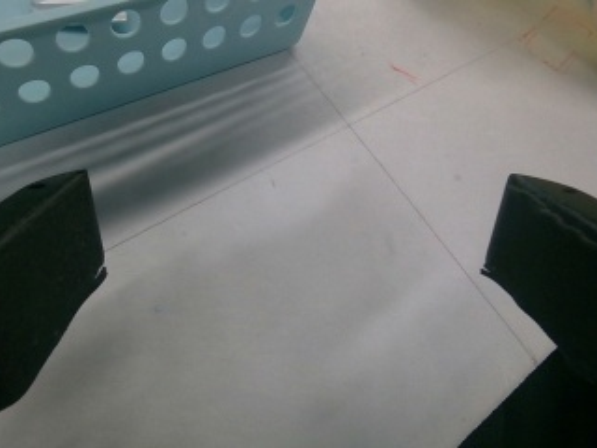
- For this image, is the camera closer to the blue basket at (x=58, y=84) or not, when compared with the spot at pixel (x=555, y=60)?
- Yes.
